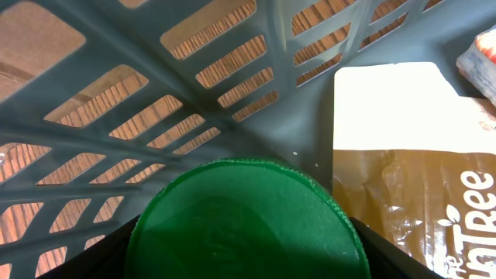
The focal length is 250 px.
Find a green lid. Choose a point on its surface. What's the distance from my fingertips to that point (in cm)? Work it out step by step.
Where the fingertips would meet: at (246, 229), depth ≈ 9.5 cm
Green lid: at (245, 221), depth ≈ 6.9 cm
Forward = object depth − fingertip depth = 6.9 − 9.5 = -2.6 cm
Right of the fingertips ≈ 0.0 cm
Down from the fingertips ≈ -1.2 cm
Straight-line distance = √(forward² + right² + down²) = √((-2.6)² + 0.0² + (-1.2)²) = 2.9 cm
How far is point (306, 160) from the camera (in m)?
0.149
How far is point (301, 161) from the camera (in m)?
0.149
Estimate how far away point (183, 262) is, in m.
0.069
